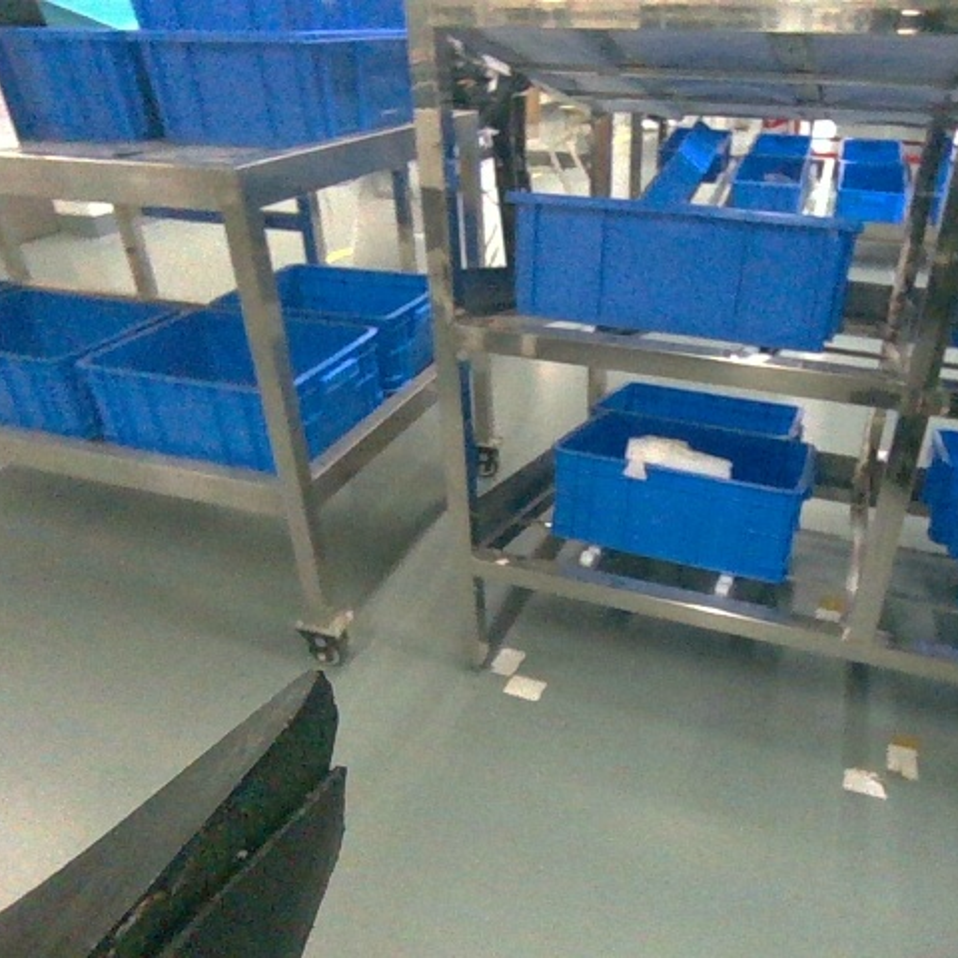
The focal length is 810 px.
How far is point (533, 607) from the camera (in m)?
1.683
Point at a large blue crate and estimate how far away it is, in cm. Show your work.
Location: (731, 527)
Edge pixels: (556, 470), (798, 514)
Size in pixels = sqrt((798 - 556)**2 + (514 - 470)**2) = 246 px
Physical size ~ 40.3 cm
Distance from the camera = focal length * physical size / size in pixels = 810 * 40.3 / 246 = 132.7 cm
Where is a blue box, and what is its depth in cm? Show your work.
Location: (687, 270)
Edge pixels: (518, 256), (846, 287)
Size in pixels = sqrt((846 - 518)**2 + (287 - 256)**2) = 329 px
Physical size ~ 45.0 cm
Distance from the camera = focal length * physical size / size in pixels = 810 * 45.0 / 329 = 110.8 cm
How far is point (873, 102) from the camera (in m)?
1.262
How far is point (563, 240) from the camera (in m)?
1.124
